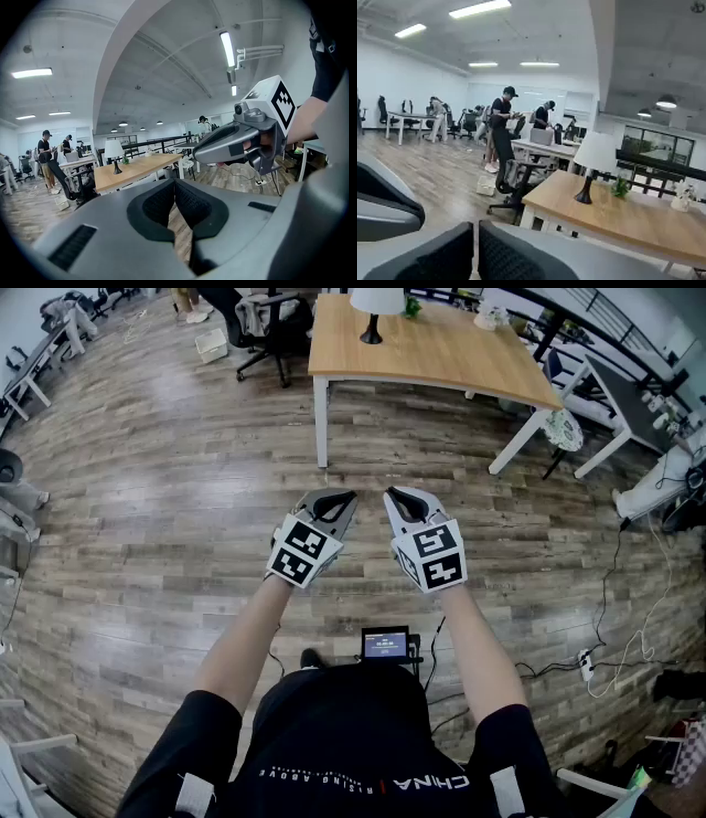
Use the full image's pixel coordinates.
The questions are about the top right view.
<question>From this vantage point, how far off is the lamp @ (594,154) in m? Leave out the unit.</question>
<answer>0.95</answer>
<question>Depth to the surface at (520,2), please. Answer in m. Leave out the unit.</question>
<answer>3.65</answer>
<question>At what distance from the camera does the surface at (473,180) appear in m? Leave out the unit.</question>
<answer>3.06</answer>
